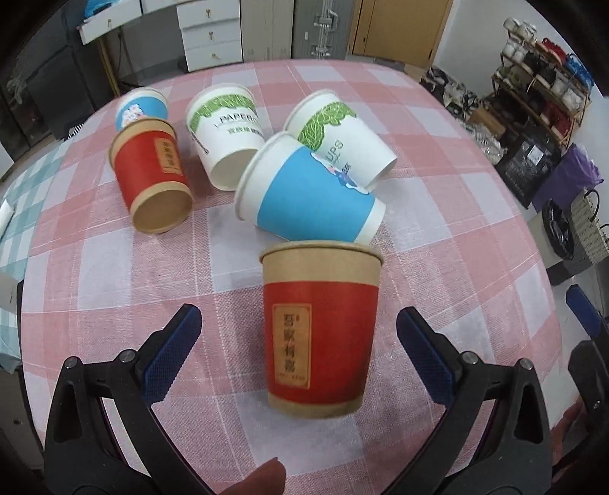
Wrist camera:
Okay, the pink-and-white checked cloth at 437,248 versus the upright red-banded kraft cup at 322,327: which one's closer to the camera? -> the upright red-banded kraft cup
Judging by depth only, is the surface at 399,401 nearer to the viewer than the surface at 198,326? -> no
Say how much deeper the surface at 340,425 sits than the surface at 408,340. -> 27 millimeters, approximately.
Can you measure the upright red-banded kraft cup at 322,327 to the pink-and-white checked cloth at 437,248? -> They're about 154 millimeters apart.
